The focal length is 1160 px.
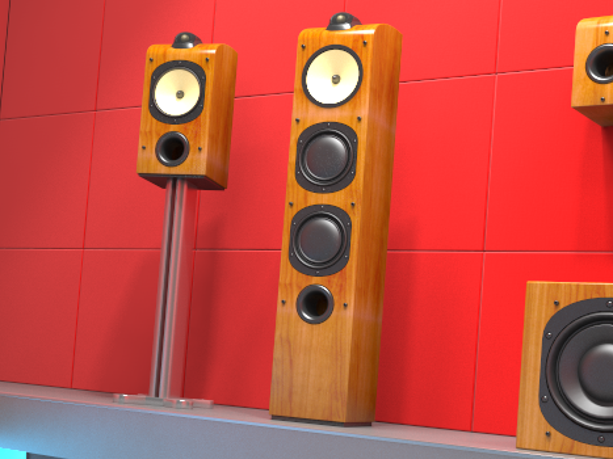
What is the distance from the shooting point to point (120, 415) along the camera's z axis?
2.88m

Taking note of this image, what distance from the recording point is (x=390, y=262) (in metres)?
3.45

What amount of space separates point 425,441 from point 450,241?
101cm

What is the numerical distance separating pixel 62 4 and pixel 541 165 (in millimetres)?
1983

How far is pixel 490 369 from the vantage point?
10.6 ft

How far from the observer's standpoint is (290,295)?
2.94 metres

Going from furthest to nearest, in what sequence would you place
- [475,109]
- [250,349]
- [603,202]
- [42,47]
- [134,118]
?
[42,47], [134,118], [250,349], [475,109], [603,202]

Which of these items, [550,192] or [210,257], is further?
[210,257]

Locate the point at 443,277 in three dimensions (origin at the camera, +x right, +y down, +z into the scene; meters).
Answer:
(0.38, 0.14, 3.35)

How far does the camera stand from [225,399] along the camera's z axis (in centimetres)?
368

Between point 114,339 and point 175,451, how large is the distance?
4.05 ft

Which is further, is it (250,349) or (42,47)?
(42,47)

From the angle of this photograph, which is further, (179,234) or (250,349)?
(250,349)

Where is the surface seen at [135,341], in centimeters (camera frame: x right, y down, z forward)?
(-58, 38, 390)

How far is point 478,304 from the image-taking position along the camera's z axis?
329 centimetres

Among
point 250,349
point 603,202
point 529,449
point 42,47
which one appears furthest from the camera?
point 42,47

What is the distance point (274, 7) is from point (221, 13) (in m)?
0.21

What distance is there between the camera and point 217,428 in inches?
107

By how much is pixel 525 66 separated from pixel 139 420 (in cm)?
144

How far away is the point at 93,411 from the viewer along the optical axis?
2932 mm

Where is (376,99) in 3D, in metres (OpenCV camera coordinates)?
(0.17, -0.33, 2.99)

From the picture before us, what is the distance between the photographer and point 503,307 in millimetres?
3249

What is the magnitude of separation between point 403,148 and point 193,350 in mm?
948
